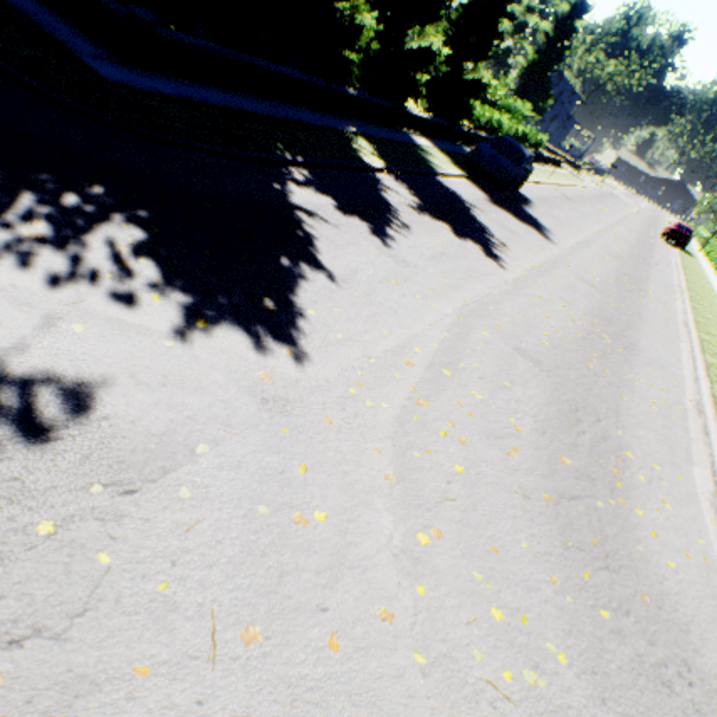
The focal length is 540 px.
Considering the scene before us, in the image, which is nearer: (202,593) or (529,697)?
(202,593)

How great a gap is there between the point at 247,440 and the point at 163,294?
179 centimetres

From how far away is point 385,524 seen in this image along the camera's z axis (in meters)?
4.03

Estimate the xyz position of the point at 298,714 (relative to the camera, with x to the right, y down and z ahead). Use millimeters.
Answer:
(-308, 1778, 2716)

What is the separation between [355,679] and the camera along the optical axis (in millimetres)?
3002

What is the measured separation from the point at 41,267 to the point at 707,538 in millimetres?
7567

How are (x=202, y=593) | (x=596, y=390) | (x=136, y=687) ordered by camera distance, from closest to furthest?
(x=136, y=687) < (x=202, y=593) < (x=596, y=390)

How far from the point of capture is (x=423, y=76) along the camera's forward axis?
20235 mm

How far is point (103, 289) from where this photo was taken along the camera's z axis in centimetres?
452

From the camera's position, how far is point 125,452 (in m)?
3.39

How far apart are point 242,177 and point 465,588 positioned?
683cm

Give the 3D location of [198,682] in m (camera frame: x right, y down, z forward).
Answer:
(-0.78, 1.56, 2.60)

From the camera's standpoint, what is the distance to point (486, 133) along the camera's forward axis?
1215 inches

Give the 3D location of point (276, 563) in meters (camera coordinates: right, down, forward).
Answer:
(-0.51, 1.26, 3.32)

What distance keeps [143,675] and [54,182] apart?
16.3 feet

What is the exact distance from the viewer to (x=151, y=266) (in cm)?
516

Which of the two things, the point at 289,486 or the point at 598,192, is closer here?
the point at 289,486

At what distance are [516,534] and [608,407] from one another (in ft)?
14.4

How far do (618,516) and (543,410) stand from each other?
1606mm

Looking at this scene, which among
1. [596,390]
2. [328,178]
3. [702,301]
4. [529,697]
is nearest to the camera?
[529,697]

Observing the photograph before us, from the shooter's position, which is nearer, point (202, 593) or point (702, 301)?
point (202, 593)

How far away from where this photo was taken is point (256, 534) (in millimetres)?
3404

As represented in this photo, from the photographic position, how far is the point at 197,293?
17.0ft
